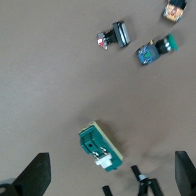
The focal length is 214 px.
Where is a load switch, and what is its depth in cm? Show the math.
Position in the image: (99, 146)
Opposite edges: (84, 128), (115, 169)
Size in the image = sqrt((115 - 84)^2 + (169 - 128)^2) = 51 px
Real size: about 12.2 cm
Distance from the camera = focal length * real size / size in the image = 214 * 12.2 / 51 = 51.2 cm
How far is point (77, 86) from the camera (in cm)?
48.5
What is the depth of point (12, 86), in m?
0.497
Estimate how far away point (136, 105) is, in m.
0.488
